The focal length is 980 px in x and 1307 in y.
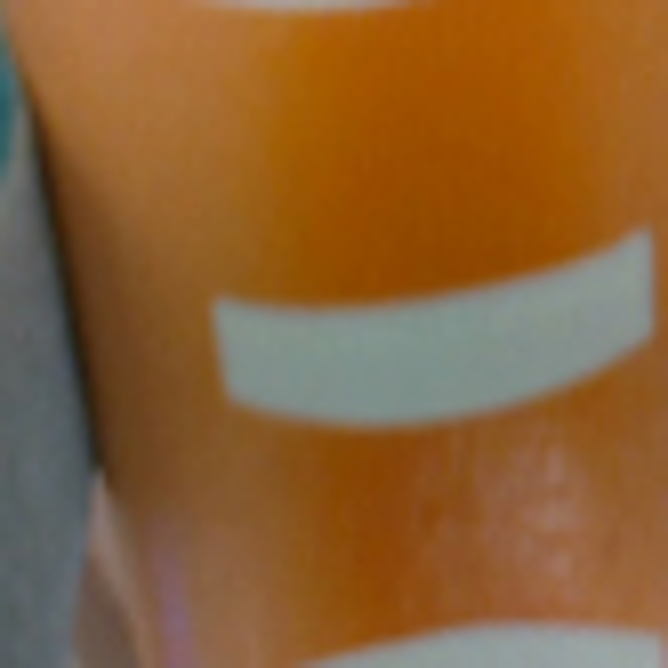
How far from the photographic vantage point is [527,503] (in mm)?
60

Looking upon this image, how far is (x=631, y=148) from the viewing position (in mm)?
53

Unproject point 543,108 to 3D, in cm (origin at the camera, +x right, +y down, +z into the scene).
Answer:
(1.1, -0.9, 5.2)

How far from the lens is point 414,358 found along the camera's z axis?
5.7 centimetres

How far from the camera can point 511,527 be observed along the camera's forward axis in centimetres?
6.0

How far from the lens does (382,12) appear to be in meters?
0.050

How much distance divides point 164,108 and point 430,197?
15 millimetres

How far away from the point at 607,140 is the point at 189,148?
0.076 ft

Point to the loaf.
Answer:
(430, 334)

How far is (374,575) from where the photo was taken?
0.204 ft

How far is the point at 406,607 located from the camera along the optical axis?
0.063m

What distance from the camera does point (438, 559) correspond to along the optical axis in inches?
2.42

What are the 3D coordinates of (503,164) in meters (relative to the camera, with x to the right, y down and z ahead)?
(0.009, -0.007, 0.053)
